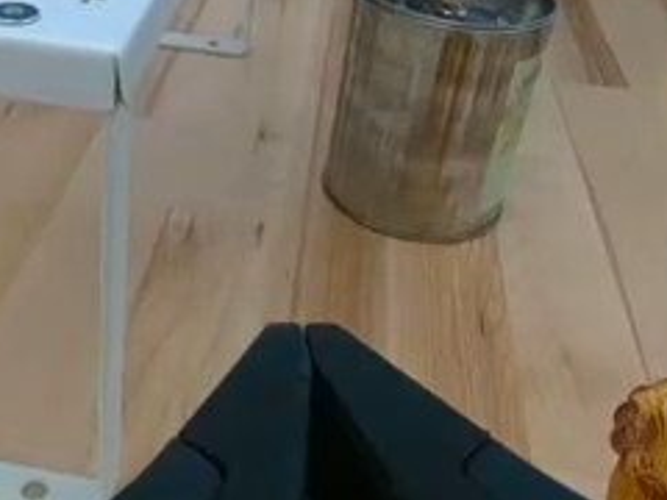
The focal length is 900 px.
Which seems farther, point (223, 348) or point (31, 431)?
point (223, 348)

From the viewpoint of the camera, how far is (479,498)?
0.067 m

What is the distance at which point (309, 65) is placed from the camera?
1.723ft

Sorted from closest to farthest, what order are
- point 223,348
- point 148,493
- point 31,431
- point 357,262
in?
point 148,493 < point 31,431 < point 223,348 < point 357,262

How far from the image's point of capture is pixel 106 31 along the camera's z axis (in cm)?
18.0

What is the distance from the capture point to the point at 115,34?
17.9cm

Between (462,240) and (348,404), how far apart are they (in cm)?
32.3

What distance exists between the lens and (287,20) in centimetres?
57.5

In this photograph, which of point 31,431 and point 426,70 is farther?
point 426,70

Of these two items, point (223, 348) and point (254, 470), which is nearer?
point (254, 470)

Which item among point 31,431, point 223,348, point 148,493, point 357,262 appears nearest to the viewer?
point 148,493

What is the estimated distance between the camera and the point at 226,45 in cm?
53.0

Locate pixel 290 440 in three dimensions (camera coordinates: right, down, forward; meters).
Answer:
(-0.004, 0.016, 0.076)

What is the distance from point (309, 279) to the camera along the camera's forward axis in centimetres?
36.5

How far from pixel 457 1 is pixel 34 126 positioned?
8.20 inches

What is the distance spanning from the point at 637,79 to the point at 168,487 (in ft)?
1.819

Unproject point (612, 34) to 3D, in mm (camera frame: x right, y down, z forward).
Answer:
(186, -146, 628)

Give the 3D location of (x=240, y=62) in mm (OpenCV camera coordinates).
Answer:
(-55, -109, 517)

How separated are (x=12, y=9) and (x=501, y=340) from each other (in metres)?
0.231

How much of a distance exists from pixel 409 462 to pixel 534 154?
41.7 centimetres

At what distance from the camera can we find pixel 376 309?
35.6 centimetres

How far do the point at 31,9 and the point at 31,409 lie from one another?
0.496 feet

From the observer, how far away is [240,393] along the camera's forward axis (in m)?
0.085
